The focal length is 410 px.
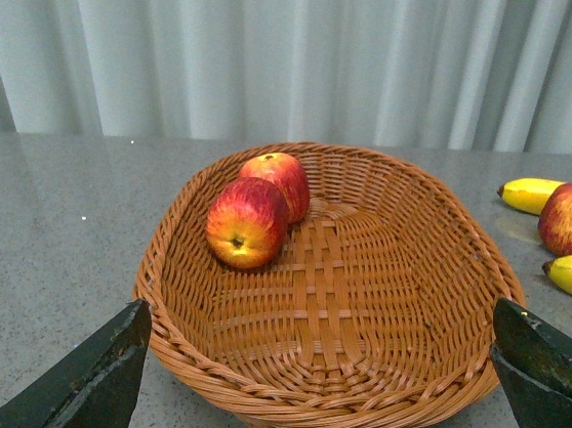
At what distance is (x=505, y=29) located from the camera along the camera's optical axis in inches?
23.84

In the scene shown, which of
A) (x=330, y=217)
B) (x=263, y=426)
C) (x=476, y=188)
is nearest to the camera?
(x=263, y=426)

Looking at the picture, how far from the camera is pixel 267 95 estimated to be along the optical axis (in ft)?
2.198

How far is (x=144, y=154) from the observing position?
1.995 ft

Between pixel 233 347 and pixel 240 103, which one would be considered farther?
pixel 240 103

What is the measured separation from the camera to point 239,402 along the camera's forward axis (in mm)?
171

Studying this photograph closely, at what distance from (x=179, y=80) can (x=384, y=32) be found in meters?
0.322

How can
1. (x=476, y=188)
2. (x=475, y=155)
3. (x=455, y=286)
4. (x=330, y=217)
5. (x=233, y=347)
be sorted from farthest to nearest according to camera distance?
(x=475, y=155) > (x=476, y=188) > (x=330, y=217) > (x=455, y=286) > (x=233, y=347)

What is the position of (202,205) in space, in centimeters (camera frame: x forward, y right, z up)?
(36.4, -7.5, 0.8)

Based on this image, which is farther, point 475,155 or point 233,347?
point 475,155

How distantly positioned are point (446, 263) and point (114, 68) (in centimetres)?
56.7

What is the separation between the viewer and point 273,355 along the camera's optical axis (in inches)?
10.37

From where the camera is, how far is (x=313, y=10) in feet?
1.907

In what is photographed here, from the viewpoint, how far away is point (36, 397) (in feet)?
0.217

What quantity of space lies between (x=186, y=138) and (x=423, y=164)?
1.244 feet

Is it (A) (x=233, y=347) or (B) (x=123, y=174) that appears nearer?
(A) (x=233, y=347)

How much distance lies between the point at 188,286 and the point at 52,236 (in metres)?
0.204

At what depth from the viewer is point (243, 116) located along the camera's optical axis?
694 mm

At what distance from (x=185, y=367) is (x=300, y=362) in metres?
0.097

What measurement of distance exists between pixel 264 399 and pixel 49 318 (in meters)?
0.212

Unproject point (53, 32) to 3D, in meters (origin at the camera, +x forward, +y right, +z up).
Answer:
(0.634, -0.365, 0.286)

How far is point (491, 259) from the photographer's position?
270mm

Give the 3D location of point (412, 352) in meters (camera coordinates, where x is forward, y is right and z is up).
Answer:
(0.267, 0.083, -0.091)
